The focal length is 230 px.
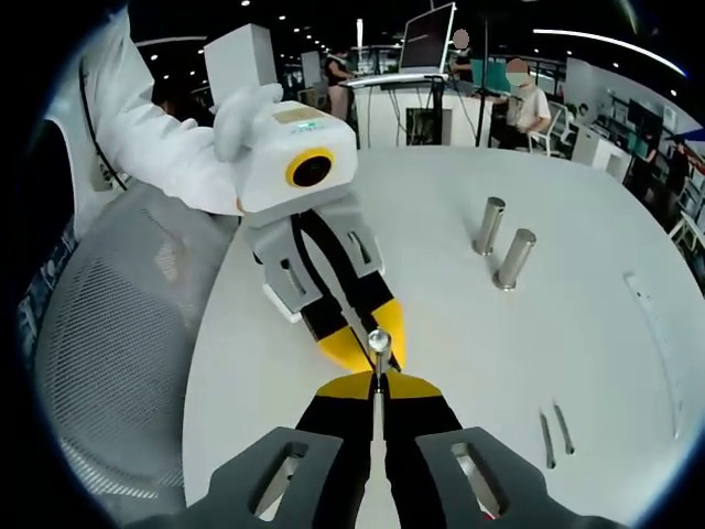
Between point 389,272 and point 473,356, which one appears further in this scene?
point 389,272

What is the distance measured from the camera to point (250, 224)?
130 millimetres

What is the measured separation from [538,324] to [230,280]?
1.089ft

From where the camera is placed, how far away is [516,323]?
0.179m

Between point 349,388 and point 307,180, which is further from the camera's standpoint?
point 307,180

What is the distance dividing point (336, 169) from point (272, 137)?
0.043m

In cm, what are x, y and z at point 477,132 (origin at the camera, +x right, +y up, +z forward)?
(84.2, 103.9, 140.5)

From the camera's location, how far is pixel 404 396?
3.34 inches

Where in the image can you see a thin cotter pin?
[378, 389]

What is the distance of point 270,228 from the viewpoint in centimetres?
14.0

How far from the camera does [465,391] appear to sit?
0.484 feet

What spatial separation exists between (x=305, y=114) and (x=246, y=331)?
0.621 ft

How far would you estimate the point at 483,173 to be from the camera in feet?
1.227

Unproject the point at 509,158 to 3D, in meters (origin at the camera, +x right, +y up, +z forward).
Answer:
(0.342, 0.268, 0.437)

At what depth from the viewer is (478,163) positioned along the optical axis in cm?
40.6

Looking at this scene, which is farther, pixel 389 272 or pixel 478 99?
pixel 478 99

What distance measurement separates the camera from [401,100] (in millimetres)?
1421

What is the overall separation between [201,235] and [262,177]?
233mm
